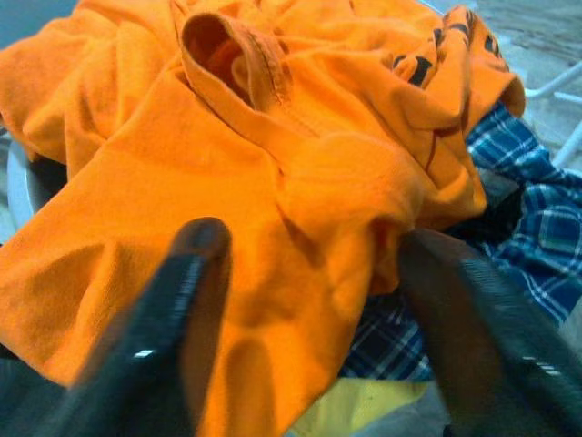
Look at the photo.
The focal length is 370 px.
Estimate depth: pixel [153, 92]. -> ~150mm.
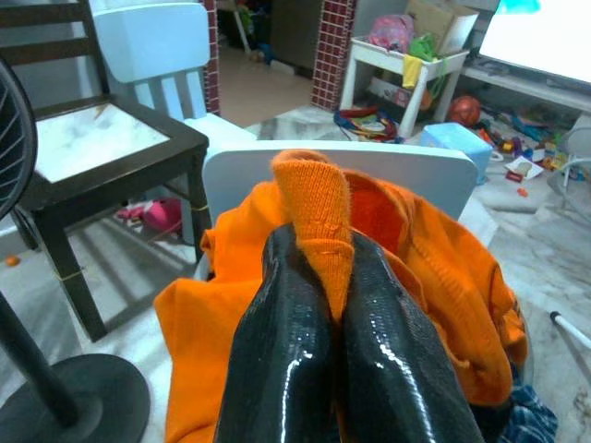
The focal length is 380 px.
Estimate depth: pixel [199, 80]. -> ~1251mm.
